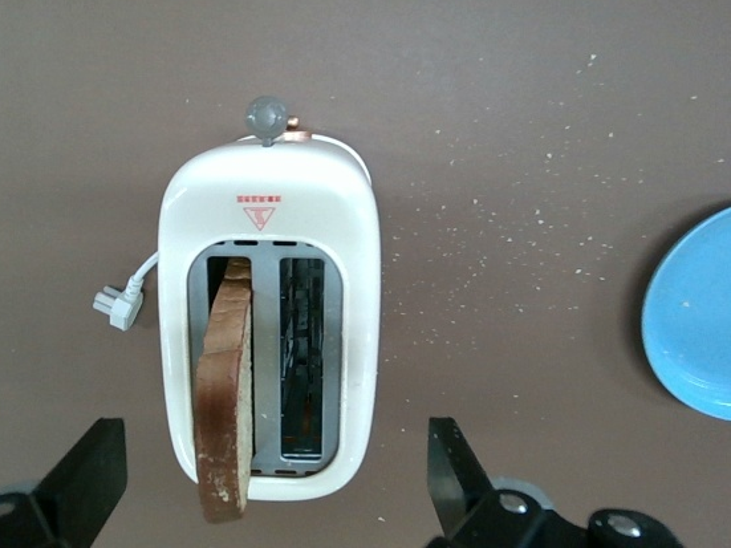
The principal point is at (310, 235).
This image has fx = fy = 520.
<question>What would the camera-frame (x right, y down, z forward) coordinates of the bread slice be, in centimeters, if you shifted the origin to the gripper's fingertips?</question>
<answer>[-2.9, 0.4, 6.5]</answer>
